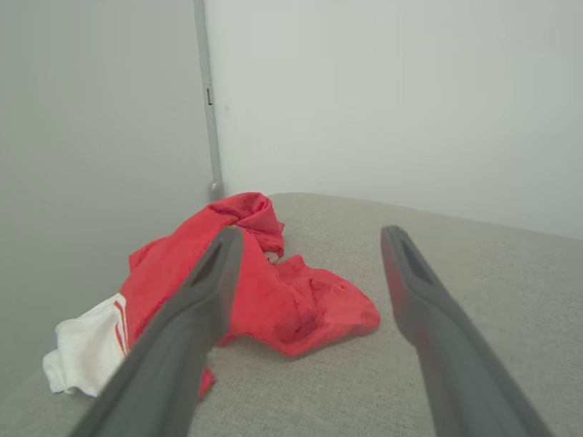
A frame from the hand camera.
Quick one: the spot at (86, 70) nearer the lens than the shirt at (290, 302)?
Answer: No
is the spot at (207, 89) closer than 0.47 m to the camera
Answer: No
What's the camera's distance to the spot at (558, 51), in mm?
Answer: It's 507 mm away.
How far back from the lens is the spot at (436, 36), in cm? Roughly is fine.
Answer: Estimated at 57 cm.
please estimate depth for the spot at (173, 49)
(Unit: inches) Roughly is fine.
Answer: It's 28 in away.
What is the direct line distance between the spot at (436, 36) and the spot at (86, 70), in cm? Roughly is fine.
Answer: roughly 58 cm
